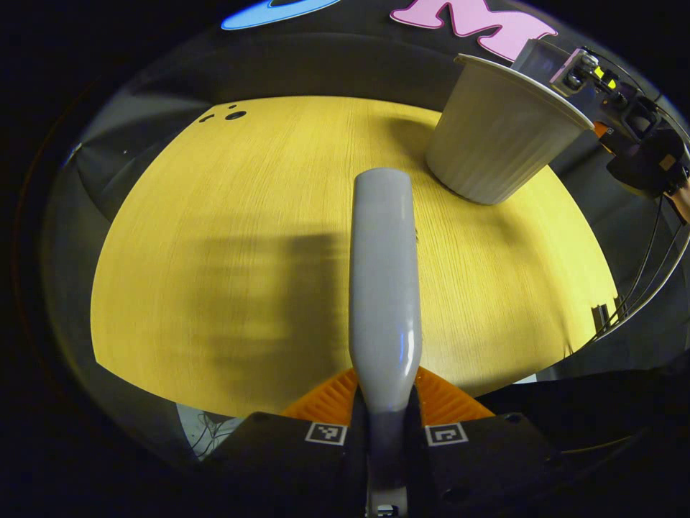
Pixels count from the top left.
Prompt: What is the depth separation between the broom @ x=384, y=277 and the spot at x=534, y=228, the farther of the two in millimeters?
Response: 191 millimetres

Prompt: What is the depth separation between the spot at x=228, y=133 and the spot at x=544, y=170, the farther of the two in millimeters?
Response: 75 millimetres

Prompt: What is the depth separation between the yellow table @ x=231, y=252 and the spot at x=357, y=89, the farther of the two in millimeters?
Response: 172 millimetres

Prompt: What is the depth separation between the bin @ x=499, y=140 and the spot at x=477, y=225, the farther of the two in millimeters?
Response: 90 millimetres

Prompt: How far does the camera sit from the spot at x=244, y=222 in millimeters?
Response: 255 millimetres

Prompt: The yellow table @ x=231, y=252 to the spot at x=228, y=133, how far in millimeters?
Response: 306 millimetres

Prompt: From the camera, how far is the spot at x=526, y=250 in millimeters?
Response: 272 millimetres

